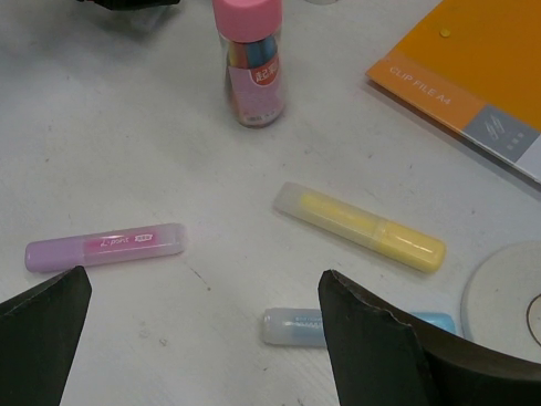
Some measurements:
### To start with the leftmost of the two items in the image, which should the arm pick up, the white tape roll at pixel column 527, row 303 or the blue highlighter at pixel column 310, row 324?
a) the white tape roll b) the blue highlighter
b) the blue highlighter

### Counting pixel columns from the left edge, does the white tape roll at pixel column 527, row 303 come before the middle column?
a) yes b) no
b) no

